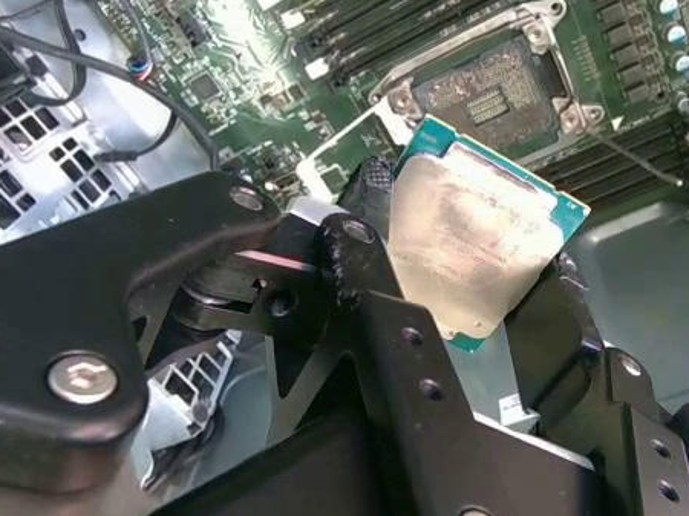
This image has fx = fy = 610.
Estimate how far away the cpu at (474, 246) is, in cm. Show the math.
Actual size ~ 4.1 cm
Edges: (390, 195), (533, 282)
Apparent size = sqrt((533 - 390)**2 + (282 - 195)**2) = 167 px
Distance from the camera = focal length * actual size / apparent size = 610 * 4.1 / 167 = 15.0 cm
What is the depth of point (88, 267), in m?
0.073
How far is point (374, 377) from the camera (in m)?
0.079
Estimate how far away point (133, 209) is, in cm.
8.7
